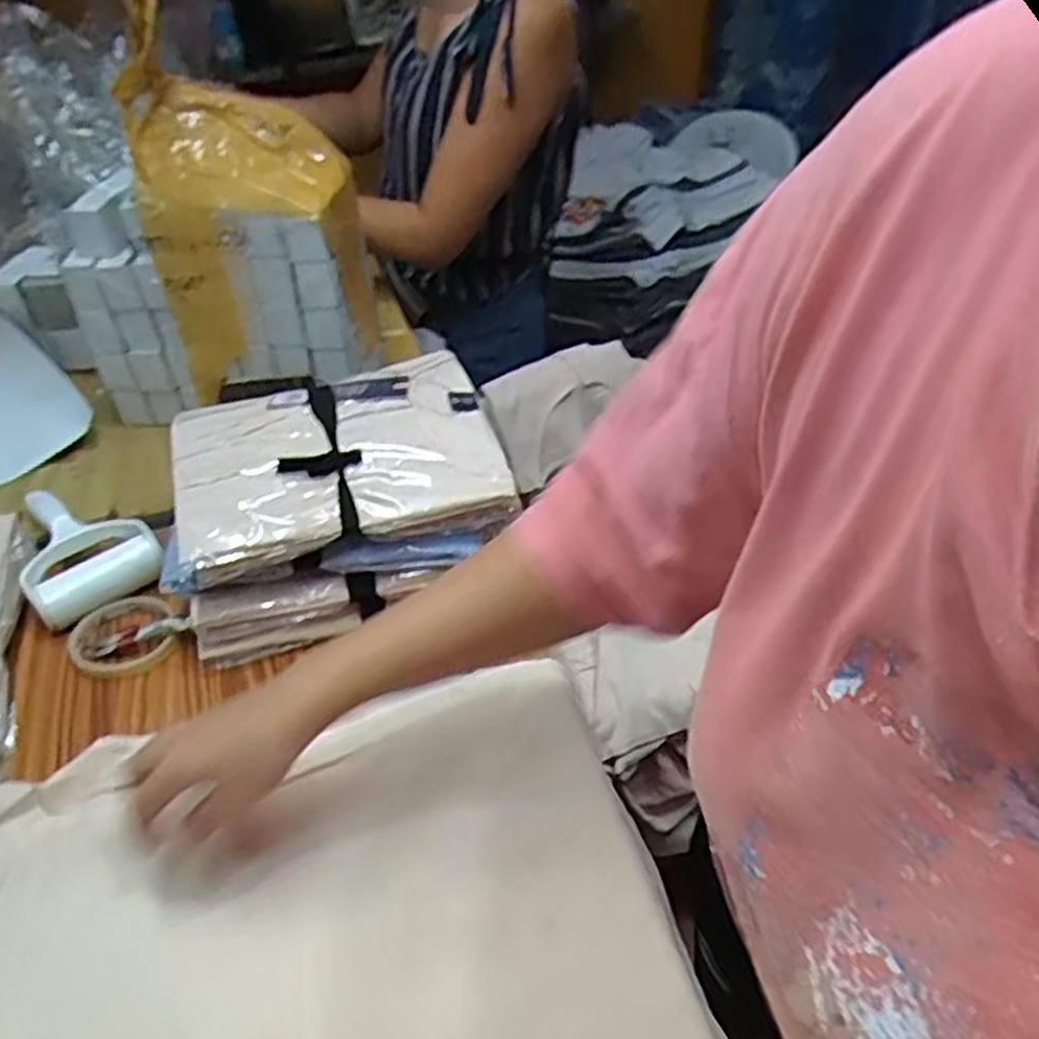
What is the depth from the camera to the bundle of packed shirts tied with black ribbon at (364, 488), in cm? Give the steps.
Opposite edges: (162, 568), (514, 475)
Actual size parallel to the image plane: about 30.6 cm
Apparent size = sqrt((514 - 162)^2 + (568 - 475)^2) = 364 px
Focal length: about 810 px
Depth = focal length * actual size / apparent size = 810 * 30.6 / 364 = 68.1 cm
